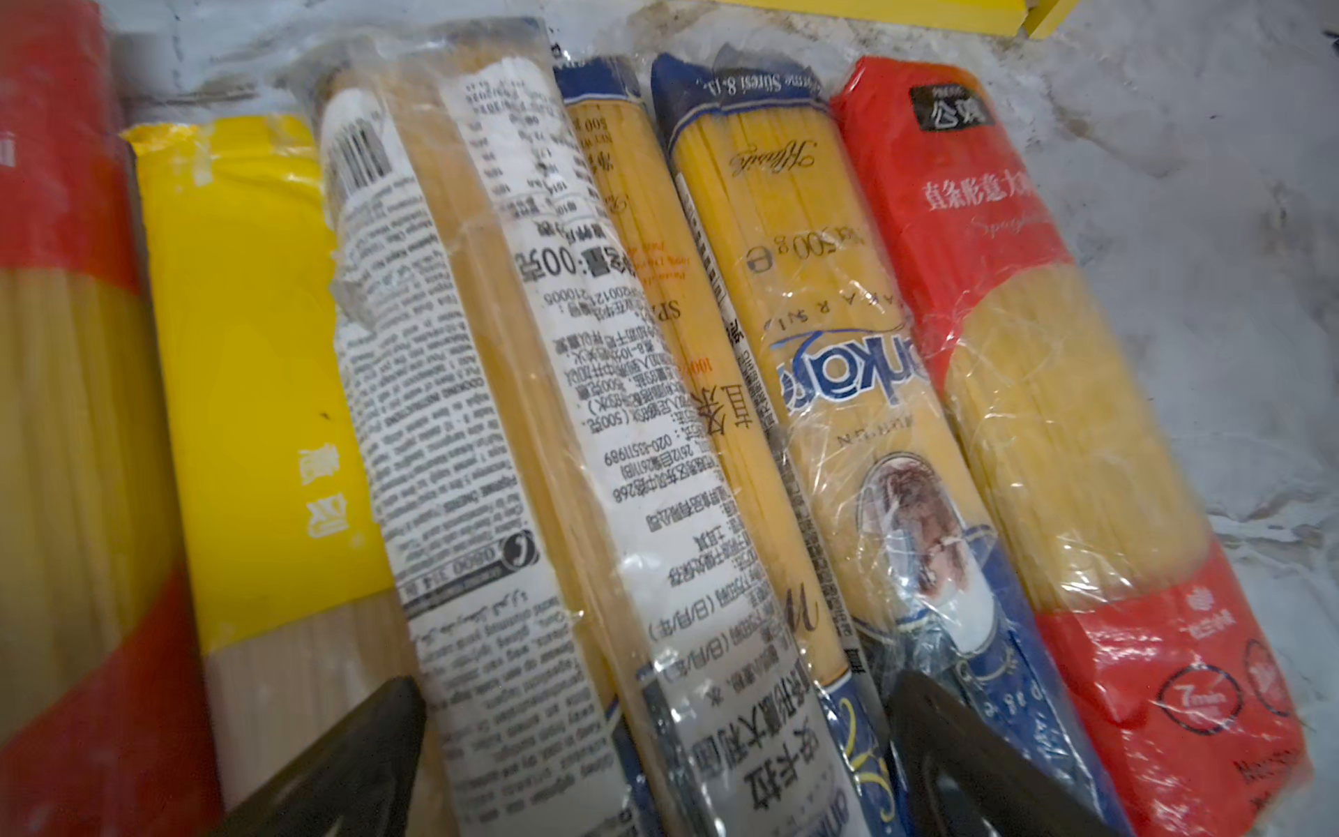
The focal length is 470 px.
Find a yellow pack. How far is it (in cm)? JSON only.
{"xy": [286, 550], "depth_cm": 11.3}
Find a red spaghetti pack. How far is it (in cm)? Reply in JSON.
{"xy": [1160, 646], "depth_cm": 14.8}
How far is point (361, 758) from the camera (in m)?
0.075
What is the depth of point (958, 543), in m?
0.142
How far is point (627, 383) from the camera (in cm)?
11.3
